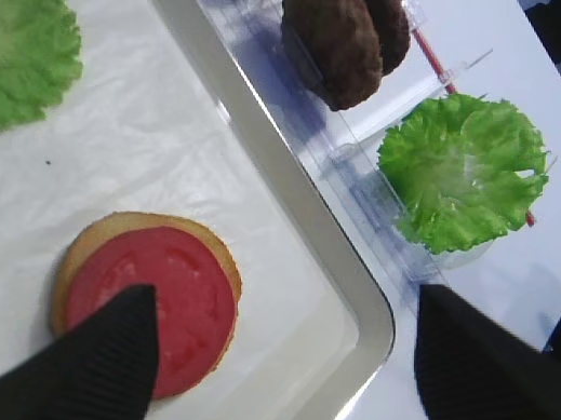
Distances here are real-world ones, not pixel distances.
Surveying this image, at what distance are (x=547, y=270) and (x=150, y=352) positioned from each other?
474 millimetres

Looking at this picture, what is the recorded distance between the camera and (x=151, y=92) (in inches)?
12.43

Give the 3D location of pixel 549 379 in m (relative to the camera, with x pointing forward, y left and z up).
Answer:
(0.078, -0.039, -0.025)

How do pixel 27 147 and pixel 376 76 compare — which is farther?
pixel 376 76

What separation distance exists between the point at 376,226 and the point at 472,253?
0.345ft

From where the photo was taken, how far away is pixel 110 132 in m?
0.30

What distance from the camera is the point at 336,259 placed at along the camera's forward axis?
349mm

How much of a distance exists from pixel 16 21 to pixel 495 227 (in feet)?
1.07

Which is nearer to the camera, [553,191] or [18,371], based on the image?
[18,371]

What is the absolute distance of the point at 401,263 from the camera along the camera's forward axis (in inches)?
15.78

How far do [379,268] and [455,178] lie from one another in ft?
0.27

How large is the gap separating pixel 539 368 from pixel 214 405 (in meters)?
0.24

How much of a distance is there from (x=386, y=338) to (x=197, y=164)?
0.541ft

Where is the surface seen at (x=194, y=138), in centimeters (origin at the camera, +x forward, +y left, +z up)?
(32.4, 5.3, 4.4)

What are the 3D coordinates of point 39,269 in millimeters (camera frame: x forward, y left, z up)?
(263, 118, -29)

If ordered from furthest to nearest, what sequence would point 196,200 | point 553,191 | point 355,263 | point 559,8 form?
1. point 559,8
2. point 553,191
3. point 355,263
4. point 196,200

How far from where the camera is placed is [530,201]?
37.0 centimetres

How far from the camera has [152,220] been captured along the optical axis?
0.28m

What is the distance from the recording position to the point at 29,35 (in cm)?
28.3

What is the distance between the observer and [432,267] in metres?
0.41

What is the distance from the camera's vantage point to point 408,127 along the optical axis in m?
0.36

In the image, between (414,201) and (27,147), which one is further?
(414,201)

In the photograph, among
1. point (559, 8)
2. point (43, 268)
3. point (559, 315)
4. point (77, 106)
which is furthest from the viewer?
point (559, 8)
